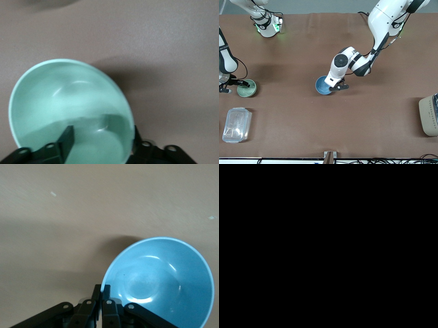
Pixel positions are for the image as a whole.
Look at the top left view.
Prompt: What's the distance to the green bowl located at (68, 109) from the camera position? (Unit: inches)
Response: Looks like 7.2 in.

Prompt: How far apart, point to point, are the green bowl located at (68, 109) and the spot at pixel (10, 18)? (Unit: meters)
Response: Roughly 0.146 m in a straight line.

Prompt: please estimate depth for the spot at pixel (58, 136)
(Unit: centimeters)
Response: The camera is 17.9 cm from the spot at pixel (58, 136).

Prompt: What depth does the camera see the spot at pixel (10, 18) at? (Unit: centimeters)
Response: 17.7 cm or so.

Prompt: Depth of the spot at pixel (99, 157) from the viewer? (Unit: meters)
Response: It's about 0.160 m away.

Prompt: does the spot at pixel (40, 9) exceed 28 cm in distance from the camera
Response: nope

